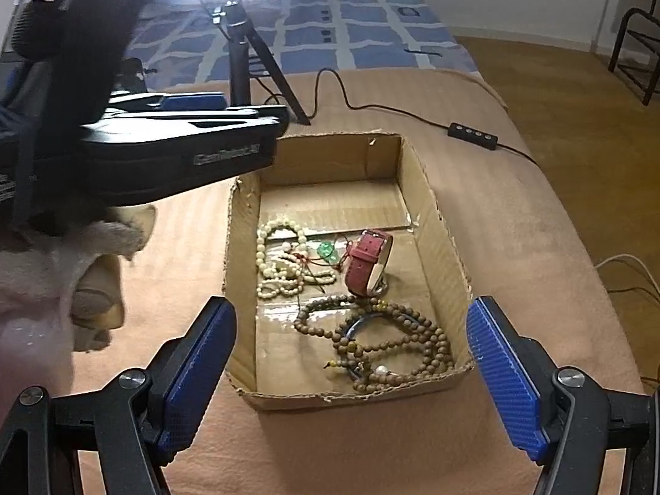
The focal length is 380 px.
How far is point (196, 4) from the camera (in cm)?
101.9
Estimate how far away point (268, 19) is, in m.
0.917
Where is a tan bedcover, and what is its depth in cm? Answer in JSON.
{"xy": [408, 494], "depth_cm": 21.0}
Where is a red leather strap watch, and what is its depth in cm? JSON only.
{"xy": [367, 257], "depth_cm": 29.0}
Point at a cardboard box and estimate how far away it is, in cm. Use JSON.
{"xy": [340, 184], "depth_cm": 42.7}
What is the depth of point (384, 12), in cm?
96.1
